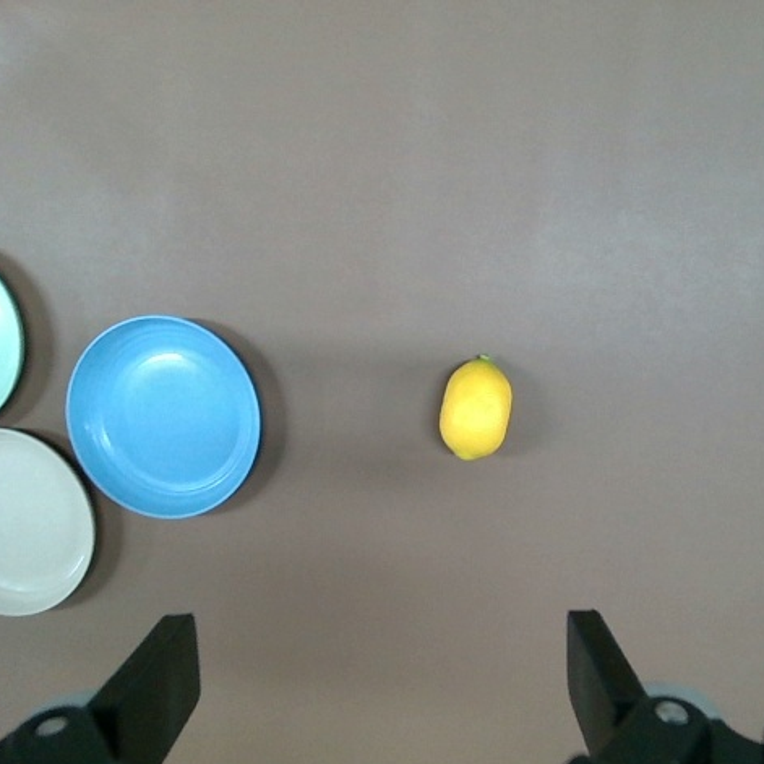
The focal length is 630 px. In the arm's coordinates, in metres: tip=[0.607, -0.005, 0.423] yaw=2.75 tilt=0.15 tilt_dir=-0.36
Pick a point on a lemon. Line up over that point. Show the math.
Lemon: at (477, 398)
Going straight down, the gripper lands at: (473, 412)
Error right in the image ≈ 0.004 m
Error up in the image ≈ 0.011 m
Image right, in the arm's axes = (cos(yaw), sin(yaw)) = (cos(2.75), sin(2.75)) = (-0.924, 0.382)
Image up, in the arm's axes = (-sin(yaw), cos(yaw)) = (-0.382, -0.924)
Move = error right × image right + error up × image up = 0.004 × (-0.924, 0.382) + 0.011 × (-0.382, -0.924) = (-0.008, -0.009) m
New position = tip + move = (0.607, -0.005) + (-0.008, -0.009) = (0.599, -0.014) m
Length of the move = √((-0.008)² + (-0.009)²) = 0.012 m
Lined up already (within 0.02 m)? 0.012 < 0.02, so yes
